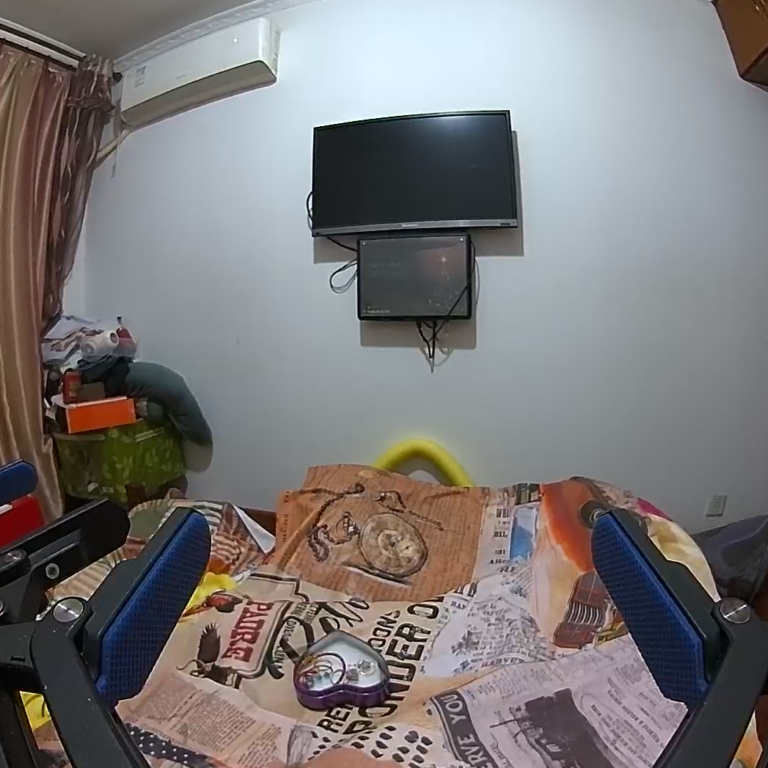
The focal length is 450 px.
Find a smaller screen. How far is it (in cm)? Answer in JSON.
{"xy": [415, 278], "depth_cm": 150.2}
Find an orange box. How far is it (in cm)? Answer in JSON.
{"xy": [100, 414], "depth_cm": 140.4}
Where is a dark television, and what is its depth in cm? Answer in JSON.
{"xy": [415, 173], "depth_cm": 145.3}
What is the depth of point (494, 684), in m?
0.371
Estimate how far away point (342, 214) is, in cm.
152.8
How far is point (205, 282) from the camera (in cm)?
175.9
